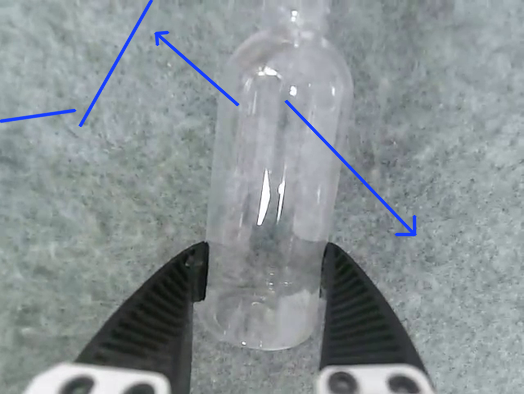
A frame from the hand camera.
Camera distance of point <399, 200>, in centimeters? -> 16.1
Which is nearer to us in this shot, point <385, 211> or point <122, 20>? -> point <122, 20>
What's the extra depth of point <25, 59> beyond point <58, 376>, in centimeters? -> 5.3
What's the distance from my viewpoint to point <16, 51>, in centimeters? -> 12.8
